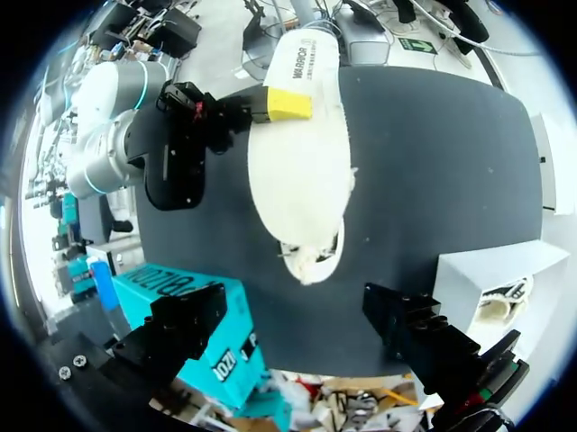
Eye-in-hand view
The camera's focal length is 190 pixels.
[INFO] estimated depth of point 153,162: 12 centimetres.
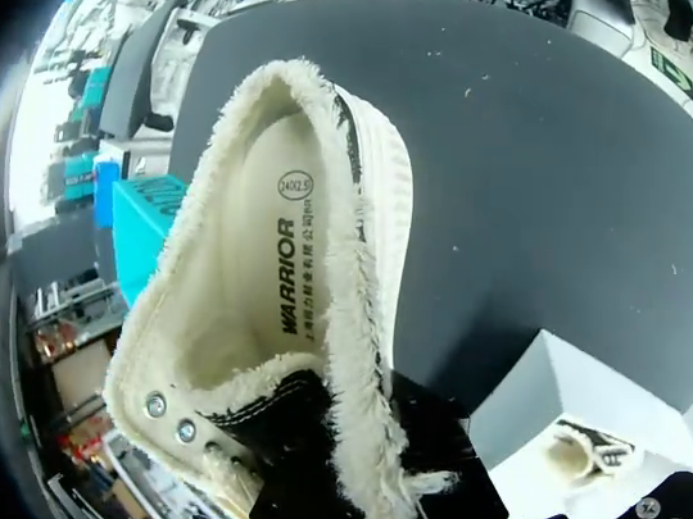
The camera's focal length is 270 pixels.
[INFO] estimated depth of point 612,264: 18 centimetres.
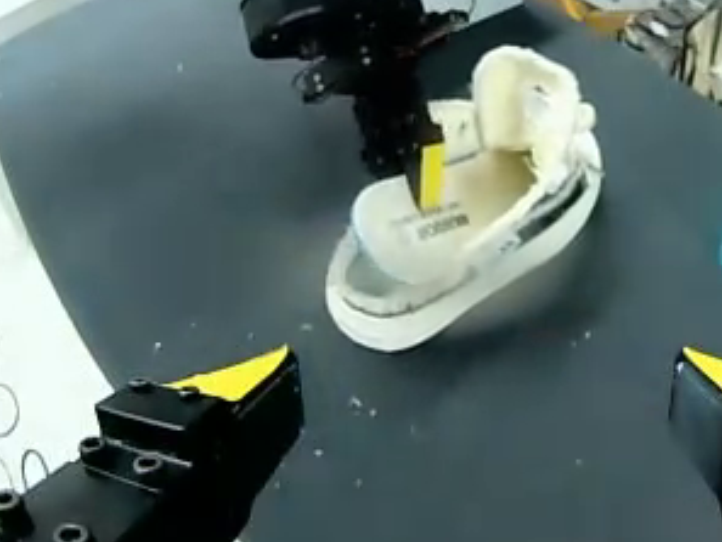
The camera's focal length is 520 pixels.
[INFO] estimated depth of point 477,460: 29 centimetres.
